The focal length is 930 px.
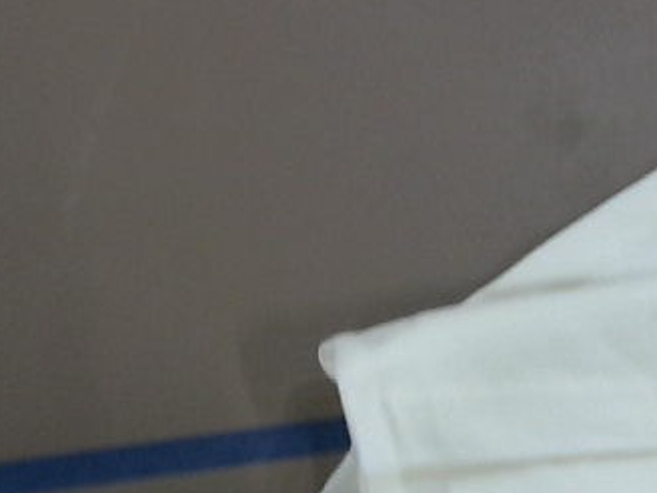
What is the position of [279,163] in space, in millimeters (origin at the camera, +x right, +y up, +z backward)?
(-15, 26, -289)

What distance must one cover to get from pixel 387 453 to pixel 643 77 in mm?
152

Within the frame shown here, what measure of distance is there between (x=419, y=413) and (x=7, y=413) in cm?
11.4

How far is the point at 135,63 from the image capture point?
29.8 centimetres

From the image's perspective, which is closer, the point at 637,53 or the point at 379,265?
the point at 379,265

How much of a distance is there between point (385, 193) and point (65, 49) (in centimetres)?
11.3

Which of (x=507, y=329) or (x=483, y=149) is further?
(x=483, y=149)

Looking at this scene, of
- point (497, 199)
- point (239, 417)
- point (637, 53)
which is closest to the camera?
point (239, 417)

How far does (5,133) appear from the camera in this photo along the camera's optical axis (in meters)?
0.29

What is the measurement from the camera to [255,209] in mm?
283

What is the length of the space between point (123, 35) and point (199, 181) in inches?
2.27

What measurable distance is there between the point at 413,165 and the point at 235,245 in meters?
0.06

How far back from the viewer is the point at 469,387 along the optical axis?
0.26 metres

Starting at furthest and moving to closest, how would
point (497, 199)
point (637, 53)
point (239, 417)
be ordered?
point (637, 53), point (497, 199), point (239, 417)

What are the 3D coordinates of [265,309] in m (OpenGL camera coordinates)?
(-0.018, -0.018, -0.274)

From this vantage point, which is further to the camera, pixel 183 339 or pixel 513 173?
pixel 513 173

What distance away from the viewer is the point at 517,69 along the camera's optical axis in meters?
0.30

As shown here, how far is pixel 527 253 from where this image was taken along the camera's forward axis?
28.4 centimetres

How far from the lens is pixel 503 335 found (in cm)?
26.4

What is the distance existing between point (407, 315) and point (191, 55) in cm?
10.9

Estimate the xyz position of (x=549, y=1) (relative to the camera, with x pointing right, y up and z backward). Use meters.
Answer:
(0.075, 0.083, -0.314)

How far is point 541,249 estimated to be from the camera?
281mm

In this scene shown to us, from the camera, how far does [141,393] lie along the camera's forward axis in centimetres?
26.3
